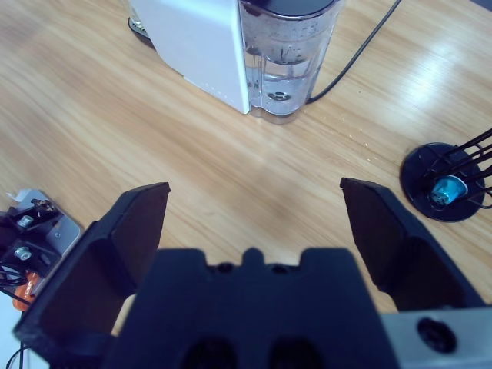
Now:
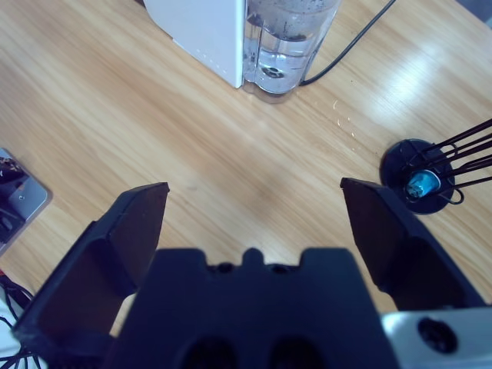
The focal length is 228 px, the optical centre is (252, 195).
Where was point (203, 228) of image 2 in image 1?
[222, 252]
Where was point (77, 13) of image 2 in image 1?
[97, 63]
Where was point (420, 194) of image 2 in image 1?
[447, 201]
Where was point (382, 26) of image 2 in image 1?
[386, 34]
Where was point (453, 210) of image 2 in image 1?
[488, 215]
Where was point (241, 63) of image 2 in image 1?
[246, 91]
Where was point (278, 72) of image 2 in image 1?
[284, 95]
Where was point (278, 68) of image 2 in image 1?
[283, 91]
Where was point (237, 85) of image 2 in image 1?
[245, 111]
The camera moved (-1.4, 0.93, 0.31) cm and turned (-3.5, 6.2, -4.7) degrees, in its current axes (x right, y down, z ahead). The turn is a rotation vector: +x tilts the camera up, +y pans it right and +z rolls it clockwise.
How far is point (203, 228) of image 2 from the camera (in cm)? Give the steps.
Same point in image 1: (222, 252)
Lens distortion: small
Without the rotation = (222, 252) rotated by (3.5, -6.2, 4.7) degrees = (193, 235)
Disparity in x = 193 - 203 = -10 px
Pixels from centre = 193 - 252 = -59 px
Depth = (focal length * move right - pixels from centre * move ahead) / disparity = (228 * (-1.4) - (-59) * 0.31) / (-10) = (-319.2 - (-18.29)) / (-10) = -300.91 / (-10) = 30.1 cm
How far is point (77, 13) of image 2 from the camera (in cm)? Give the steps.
Same point in image 1: (97, 63)
Lens distortion: too large to triangulate
Depth by eye ~ 33.8 cm
